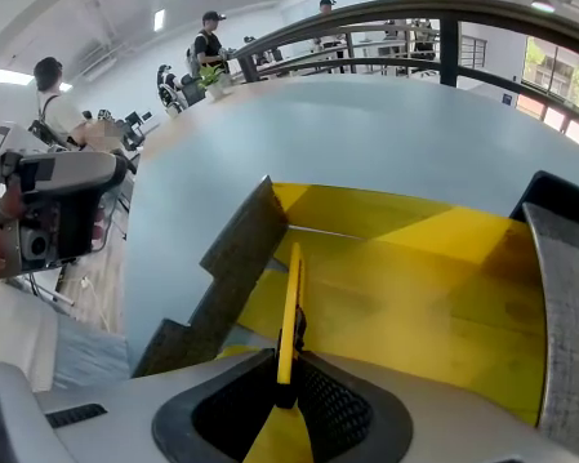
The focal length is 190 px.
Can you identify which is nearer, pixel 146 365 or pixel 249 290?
pixel 146 365

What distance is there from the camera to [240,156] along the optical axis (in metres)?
0.322

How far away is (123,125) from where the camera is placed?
3459 millimetres

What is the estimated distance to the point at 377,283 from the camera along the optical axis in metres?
0.118

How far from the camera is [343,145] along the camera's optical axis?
257 mm

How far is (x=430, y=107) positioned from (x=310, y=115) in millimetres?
235

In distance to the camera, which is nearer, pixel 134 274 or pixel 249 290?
pixel 249 290

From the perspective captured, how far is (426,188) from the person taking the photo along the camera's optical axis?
0.168 metres

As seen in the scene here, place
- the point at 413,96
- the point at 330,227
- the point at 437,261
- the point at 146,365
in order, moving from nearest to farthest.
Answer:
1. the point at 146,365
2. the point at 437,261
3. the point at 330,227
4. the point at 413,96

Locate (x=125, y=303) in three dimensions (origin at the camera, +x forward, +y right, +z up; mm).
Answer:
(176, -193, -80)

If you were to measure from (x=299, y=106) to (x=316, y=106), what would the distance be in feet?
0.172

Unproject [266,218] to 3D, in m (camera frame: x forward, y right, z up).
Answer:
(0.142, -0.017, 0.010)

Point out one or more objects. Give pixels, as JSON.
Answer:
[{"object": "black metal railing", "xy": [448, 49]}]

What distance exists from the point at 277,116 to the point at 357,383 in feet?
1.615

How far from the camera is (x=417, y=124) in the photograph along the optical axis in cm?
25.9

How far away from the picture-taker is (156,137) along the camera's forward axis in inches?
36.40

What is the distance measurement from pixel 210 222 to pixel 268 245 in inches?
4.24

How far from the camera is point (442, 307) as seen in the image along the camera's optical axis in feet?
0.311
